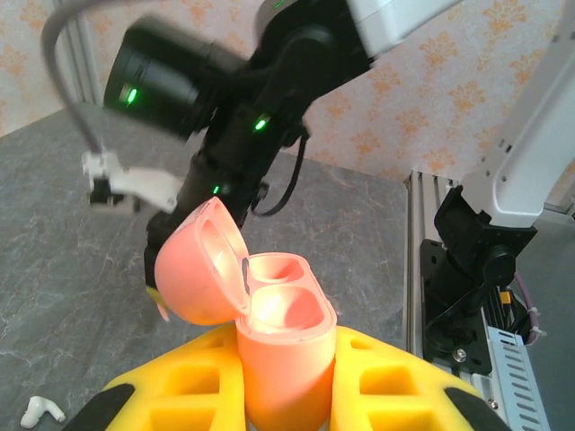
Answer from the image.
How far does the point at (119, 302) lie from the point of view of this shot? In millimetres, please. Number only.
385

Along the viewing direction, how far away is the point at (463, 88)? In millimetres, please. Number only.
590

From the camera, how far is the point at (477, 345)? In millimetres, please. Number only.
392

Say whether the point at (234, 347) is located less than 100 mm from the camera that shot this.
yes

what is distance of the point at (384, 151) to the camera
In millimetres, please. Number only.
689

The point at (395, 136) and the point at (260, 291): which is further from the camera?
point at (395, 136)

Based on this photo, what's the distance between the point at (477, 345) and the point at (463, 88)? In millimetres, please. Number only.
419

